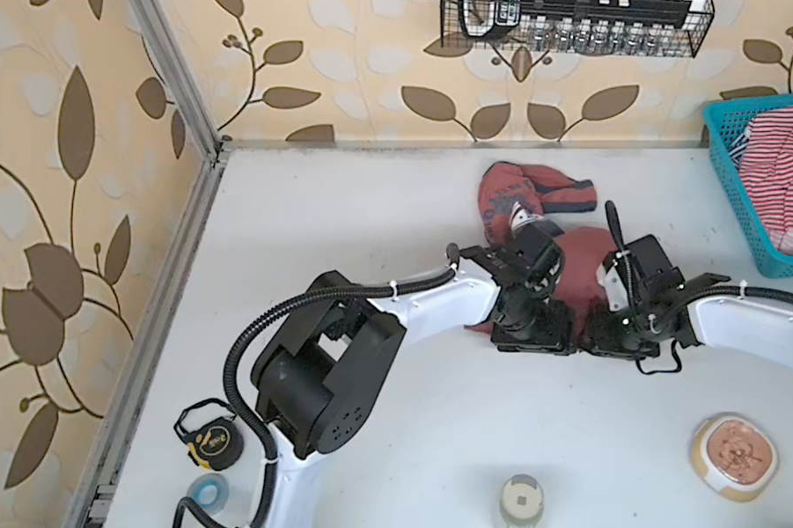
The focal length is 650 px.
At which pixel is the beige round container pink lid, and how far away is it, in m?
(735, 456), 0.840 m
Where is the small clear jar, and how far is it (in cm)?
(520, 513), 72.5 cm
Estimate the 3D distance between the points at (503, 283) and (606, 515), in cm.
36.2
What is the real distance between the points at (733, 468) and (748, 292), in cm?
31.7
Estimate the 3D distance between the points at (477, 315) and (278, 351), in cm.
21.8
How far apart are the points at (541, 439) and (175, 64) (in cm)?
85.4
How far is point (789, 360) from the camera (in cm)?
57.7
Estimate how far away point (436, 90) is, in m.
1.170
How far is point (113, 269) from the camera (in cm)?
96.4
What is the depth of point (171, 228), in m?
1.163
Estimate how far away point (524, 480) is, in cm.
74.1
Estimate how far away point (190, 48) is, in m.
1.104
